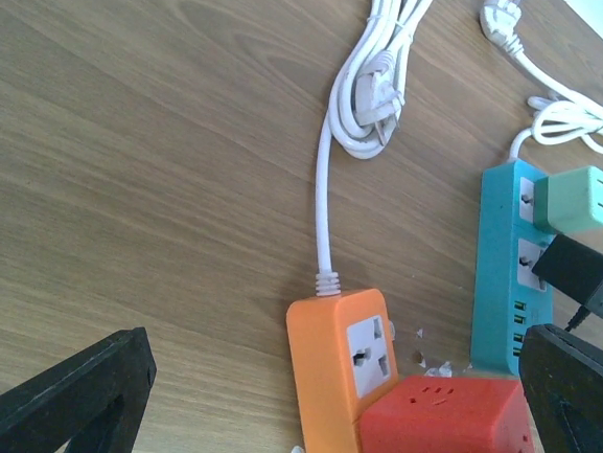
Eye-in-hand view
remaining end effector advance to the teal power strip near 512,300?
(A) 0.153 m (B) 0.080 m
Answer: A
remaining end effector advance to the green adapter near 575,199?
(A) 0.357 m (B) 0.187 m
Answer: B
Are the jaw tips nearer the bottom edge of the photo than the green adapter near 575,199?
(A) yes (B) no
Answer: A
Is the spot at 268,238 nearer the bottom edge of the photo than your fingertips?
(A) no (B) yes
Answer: A
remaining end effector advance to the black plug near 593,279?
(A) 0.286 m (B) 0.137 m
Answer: B
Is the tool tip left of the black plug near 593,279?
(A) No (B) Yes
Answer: B
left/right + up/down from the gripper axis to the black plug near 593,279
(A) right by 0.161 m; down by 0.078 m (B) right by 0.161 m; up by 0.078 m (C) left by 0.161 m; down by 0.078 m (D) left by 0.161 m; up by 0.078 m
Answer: A
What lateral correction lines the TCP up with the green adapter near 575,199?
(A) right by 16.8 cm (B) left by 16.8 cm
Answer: A
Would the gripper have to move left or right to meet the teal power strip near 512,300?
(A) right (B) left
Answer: A
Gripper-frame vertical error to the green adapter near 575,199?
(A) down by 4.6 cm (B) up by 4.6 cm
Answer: A
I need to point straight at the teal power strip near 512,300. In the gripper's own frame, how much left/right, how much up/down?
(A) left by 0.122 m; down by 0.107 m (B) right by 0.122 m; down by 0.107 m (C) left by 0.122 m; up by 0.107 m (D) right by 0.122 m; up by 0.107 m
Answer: B
